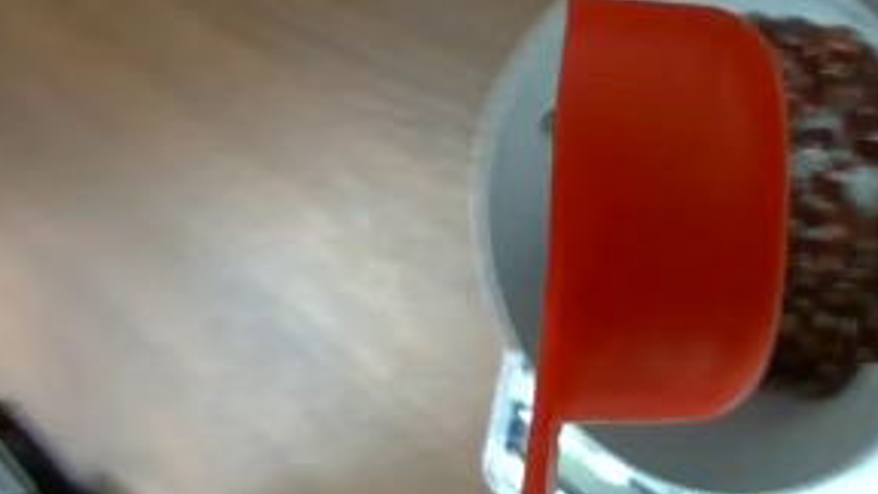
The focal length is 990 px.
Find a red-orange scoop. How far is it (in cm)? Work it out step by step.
Position in the image: (669, 129)
Opposite edges: (550, 274), (778, 292)
Apparent size = √((778 - 550)² + (292 - 274)²) = 229 px
Actual size ≈ 2.5 cm
Distance = focal length × actual size / apparent size = 990 × 2.5 / 229 = 10.8 cm
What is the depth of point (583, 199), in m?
0.10
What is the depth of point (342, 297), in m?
0.42
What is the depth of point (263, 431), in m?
0.47
